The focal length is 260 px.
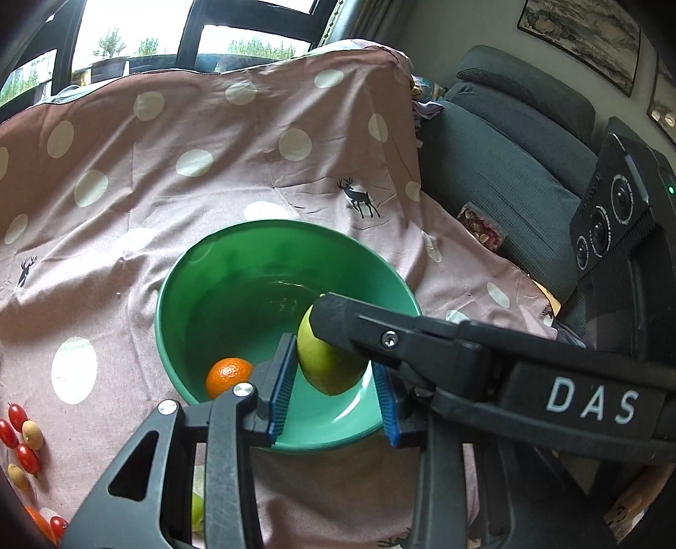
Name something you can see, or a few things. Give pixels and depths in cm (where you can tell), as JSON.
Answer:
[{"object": "grey sofa", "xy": [507, 169], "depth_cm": 53.8}, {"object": "small green fruit", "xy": [197, 507]}, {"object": "orange", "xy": [228, 376], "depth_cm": 15.7}, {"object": "snack packet", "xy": [482, 224], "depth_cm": 50.6}, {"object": "large green fruit", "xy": [325, 372], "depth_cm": 10.1}, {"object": "green bowl", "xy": [169, 296], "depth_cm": 15.6}]

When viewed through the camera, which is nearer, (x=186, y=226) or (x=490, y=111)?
(x=186, y=226)

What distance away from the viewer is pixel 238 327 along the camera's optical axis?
22.9 centimetres

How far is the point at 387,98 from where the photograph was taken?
0.48 m

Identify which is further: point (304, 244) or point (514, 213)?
point (514, 213)

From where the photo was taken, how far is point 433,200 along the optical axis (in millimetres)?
579

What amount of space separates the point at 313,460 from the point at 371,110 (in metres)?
0.59

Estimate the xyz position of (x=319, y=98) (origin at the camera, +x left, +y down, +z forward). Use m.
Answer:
(0.042, -0.373, 0.448)

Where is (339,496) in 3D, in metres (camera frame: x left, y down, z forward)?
(-0.001, 0.167, 0.145)

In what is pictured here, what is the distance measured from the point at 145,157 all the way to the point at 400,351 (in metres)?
0.47

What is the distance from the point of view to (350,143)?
47.3 centimetres

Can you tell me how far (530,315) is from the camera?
444 mm

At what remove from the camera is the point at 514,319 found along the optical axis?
1.367 ft

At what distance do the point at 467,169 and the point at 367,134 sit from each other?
28.5 centimetres

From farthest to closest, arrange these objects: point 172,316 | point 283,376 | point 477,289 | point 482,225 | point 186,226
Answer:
point 482,225 > point 477,289 > point 186,226 > point 172,316 > point 283,376

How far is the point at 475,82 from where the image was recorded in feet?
2.08

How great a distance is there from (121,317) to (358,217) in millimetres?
388

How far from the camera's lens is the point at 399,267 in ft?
1.28
